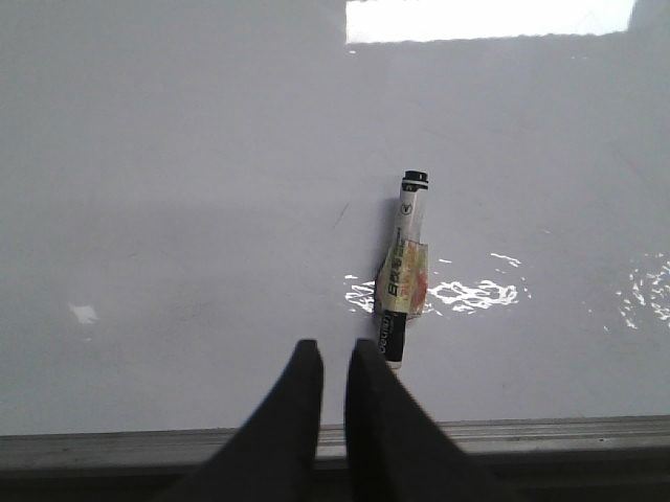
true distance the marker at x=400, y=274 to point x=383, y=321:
2.8cm
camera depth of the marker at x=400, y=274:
28.4cm
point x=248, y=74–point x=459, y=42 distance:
13.0cm
